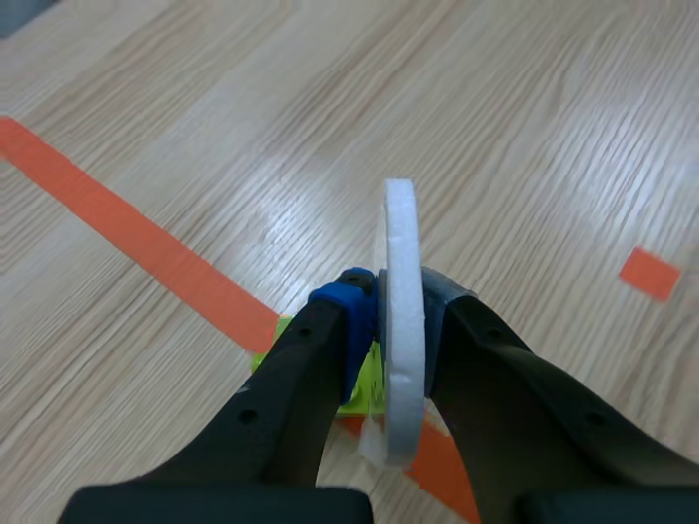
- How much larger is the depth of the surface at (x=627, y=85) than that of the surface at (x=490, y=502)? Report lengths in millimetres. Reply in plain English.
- Subtracting the depth of the surface at (x=490, y=502) from that of the surface at (x=627, y=85) gives 145 millimetres.
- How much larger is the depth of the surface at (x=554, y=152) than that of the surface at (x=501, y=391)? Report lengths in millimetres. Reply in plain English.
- Subtracting the depth of the surface at (x=501, y=391) from that of the surface at (x=554, y=152) gives 136 millimetres.
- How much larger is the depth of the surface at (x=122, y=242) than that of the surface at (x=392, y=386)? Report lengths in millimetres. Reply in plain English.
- Subtracting the depth of the surface at (x=392, y=386) from that of the surface at (x=122, y=242) gives 132 millimetres.
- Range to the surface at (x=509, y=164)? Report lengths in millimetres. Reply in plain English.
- From the lens, the surface at (x=509, y=164) is about 217 millimetres away.
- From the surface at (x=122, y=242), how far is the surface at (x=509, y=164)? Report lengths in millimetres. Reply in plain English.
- The Euclidean distance from the surface at (x=122, y=242) to the surface at (x=509, y=164) measures 201 millimetres.
